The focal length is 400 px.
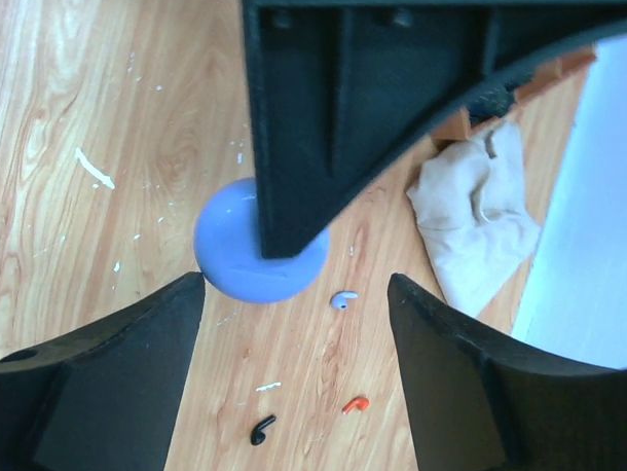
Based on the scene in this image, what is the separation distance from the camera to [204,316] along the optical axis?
1.112 feet

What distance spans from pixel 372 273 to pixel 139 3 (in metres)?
0.316

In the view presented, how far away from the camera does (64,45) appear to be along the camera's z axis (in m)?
0.250

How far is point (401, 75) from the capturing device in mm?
107

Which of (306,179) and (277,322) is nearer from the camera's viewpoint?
(306,179)

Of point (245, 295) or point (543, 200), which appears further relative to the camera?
point (543, 200)

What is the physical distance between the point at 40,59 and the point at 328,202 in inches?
9.19

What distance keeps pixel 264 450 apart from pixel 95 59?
1.235 feet

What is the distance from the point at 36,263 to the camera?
0.874 ft

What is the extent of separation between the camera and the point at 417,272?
47.1 cm

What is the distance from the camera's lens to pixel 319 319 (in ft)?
1.333

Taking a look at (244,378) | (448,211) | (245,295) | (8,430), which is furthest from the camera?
(448,211)

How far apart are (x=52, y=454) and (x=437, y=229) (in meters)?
0.401

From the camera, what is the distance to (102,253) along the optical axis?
0.287m

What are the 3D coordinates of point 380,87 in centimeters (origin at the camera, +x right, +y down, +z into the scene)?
(1.8, -4.0, 10.9)

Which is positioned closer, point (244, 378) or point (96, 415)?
point (96, 415)

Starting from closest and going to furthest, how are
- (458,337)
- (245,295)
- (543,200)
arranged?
(458,337), (245,295), (543,200)

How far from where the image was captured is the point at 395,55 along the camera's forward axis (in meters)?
0.104

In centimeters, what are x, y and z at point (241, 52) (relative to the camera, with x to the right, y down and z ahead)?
(-5.7, -14.3, 30.9)

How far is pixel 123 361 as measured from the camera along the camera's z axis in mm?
87

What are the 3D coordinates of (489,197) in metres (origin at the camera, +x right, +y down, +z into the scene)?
(0.201, -0.043, 0.454)

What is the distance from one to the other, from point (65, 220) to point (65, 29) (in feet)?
0.403
